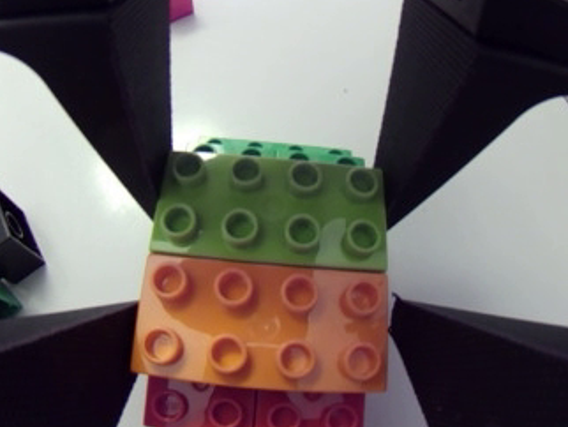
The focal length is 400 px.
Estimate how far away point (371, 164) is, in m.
0.182
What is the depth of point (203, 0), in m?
0.232
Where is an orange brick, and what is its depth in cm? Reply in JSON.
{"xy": [263, 322], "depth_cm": 9.3}
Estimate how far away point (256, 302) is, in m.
0.095
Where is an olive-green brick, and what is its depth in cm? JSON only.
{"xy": [269, 221], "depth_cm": 10.4}
